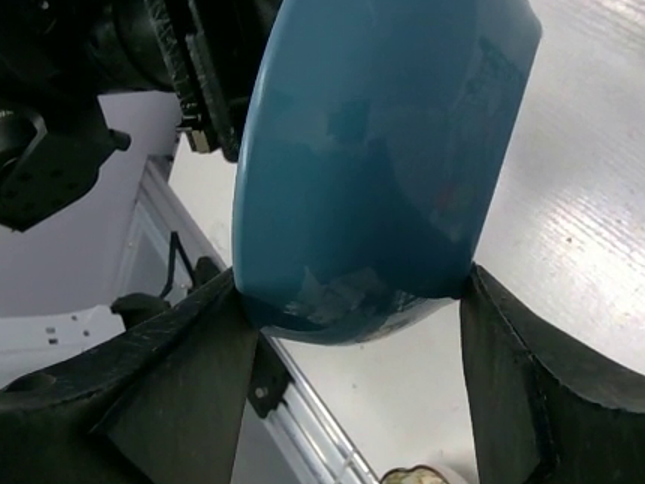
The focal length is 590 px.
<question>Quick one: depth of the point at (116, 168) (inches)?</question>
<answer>32.4</answer>
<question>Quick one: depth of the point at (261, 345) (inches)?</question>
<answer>24.9</answer>
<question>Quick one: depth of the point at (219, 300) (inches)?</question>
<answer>4.6</answer>
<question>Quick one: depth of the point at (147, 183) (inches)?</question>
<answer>32.9</answer>
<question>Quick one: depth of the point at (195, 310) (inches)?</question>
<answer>4.4</answer>
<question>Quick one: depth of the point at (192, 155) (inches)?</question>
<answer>29.4</answer>
